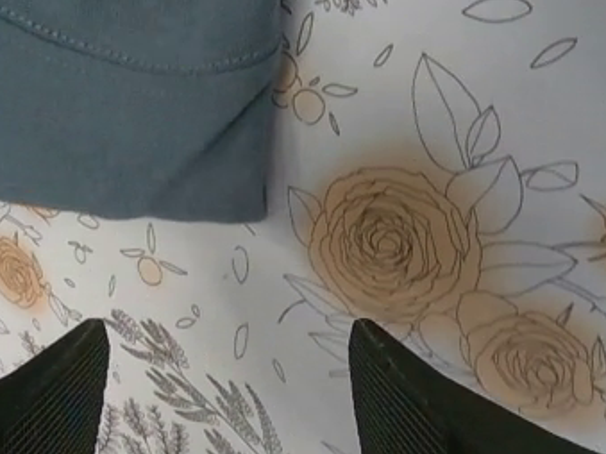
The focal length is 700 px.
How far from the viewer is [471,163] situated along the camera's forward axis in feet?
0.499

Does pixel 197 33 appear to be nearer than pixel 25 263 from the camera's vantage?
Yes

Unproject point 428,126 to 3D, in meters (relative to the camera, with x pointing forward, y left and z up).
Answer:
(0.153, -0.026, 0.021)

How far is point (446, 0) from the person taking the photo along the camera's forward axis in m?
0.142

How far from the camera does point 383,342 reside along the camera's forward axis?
129 mm

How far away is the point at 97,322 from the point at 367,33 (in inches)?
3.26

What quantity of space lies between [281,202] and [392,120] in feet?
0.120

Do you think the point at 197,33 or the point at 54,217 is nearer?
the point at 197,33

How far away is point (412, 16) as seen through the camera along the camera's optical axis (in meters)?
0.147

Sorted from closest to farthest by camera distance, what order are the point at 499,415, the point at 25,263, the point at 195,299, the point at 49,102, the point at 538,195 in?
the point at 499,415, the point at 538,195, the point at 49,102, the point at 195,299, the point at 25,263

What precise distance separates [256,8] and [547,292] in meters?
0.086

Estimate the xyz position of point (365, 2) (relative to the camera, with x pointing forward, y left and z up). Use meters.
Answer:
(0.150, -0.013, 0.047)

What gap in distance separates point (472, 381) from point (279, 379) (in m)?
0.055

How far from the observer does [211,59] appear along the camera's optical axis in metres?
0.154

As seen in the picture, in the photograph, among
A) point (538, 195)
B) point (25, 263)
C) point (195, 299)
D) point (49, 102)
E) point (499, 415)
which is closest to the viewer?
point (499, 415)

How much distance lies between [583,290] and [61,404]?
10.7 centimetres

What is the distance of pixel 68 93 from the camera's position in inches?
6.57

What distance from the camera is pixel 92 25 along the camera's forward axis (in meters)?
0.159

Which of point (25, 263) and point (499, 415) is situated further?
point (25, 263)

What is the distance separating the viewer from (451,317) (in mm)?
167

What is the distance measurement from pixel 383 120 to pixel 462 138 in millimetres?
17

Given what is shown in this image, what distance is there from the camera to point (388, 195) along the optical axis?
16.3 cm

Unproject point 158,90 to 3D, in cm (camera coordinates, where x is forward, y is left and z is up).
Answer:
(16.0, 3.3, 3.1)
